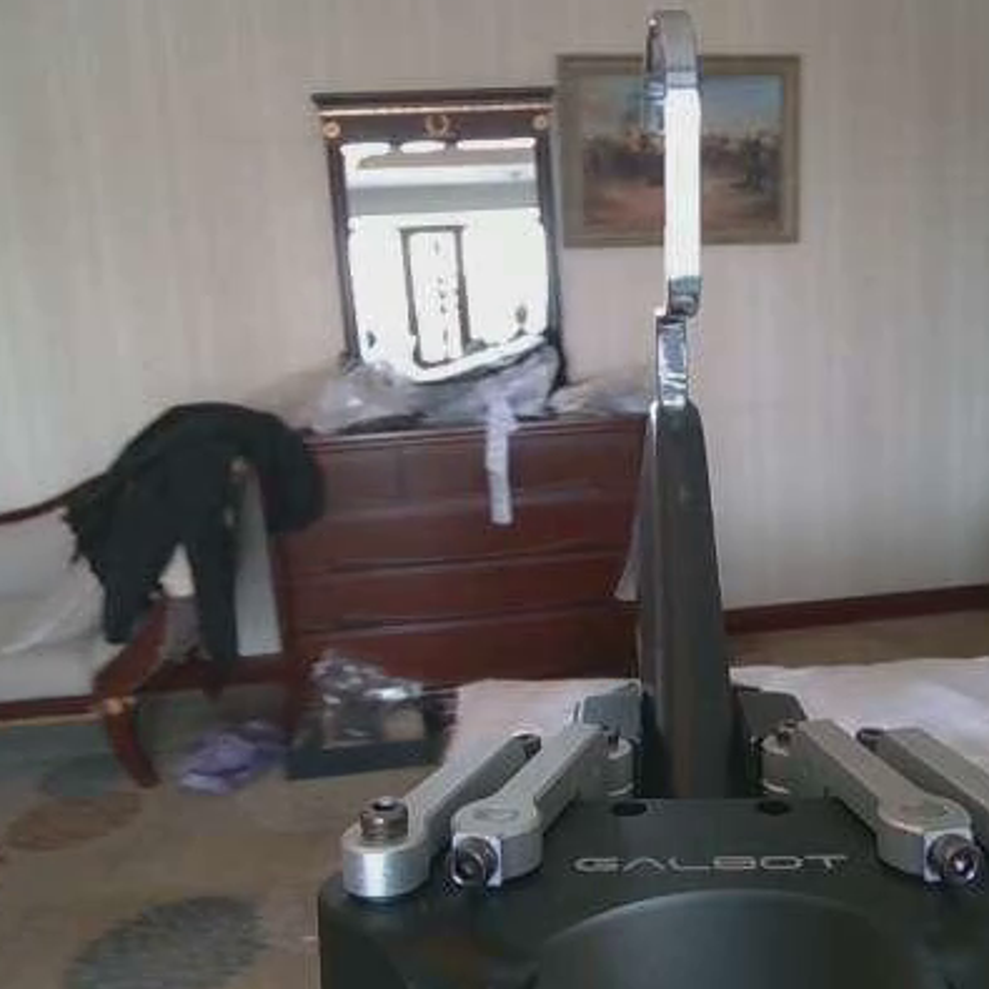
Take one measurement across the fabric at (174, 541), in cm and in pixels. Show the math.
Real size ≈ 69.7 cm
Opposite edges: (114, 643), (251, 412)
Size in pixels = √((251 - 114)² + (643 - 412)²) = 269 px
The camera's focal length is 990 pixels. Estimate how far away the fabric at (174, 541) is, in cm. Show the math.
Distance = focal length × real size / size in pixels = 990 × 69.7 / 269 = 256.5 cm
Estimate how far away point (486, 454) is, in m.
2.899
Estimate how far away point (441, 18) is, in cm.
314.9
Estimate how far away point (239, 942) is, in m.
1.970
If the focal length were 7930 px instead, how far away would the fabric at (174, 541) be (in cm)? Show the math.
Distance = focal length × real size / size in pixels = 7930 × 69.7 / 269 = 2054.7 cm
